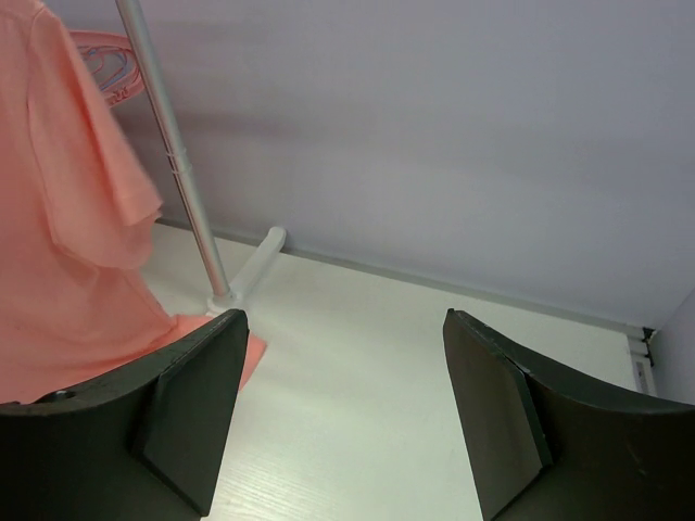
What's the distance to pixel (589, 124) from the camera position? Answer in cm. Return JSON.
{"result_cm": 50.8}
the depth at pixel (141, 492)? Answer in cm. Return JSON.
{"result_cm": 7.6}
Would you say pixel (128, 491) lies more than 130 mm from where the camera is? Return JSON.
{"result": false}
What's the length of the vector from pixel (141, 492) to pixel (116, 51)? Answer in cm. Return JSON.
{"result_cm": 67.8}
